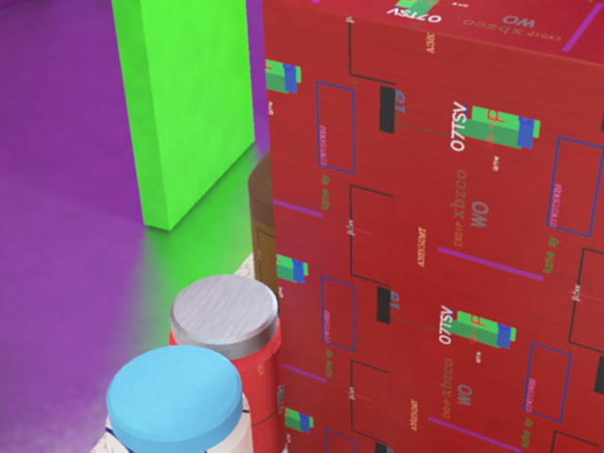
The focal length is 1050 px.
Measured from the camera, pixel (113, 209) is 1996 mm away.
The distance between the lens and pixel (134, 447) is 469 mm.
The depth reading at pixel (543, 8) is 405 mm.
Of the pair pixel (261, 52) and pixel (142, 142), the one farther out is pixel (261, 52).
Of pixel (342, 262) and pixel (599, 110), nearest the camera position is pixel (599, 110).
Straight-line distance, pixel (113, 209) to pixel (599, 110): 1687 mm.
